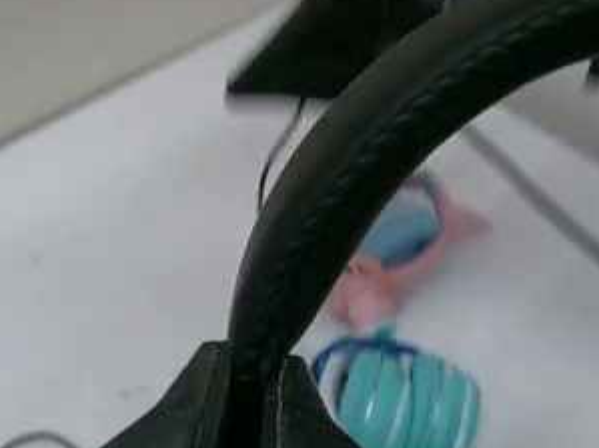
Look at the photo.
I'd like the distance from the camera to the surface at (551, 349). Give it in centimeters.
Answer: 69.4 cm
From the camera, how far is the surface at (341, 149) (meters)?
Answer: 0.112 m
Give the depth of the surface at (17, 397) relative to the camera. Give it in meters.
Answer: 0.603 m
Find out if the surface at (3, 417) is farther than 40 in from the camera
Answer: Nope
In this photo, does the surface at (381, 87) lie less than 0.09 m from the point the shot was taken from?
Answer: Nope
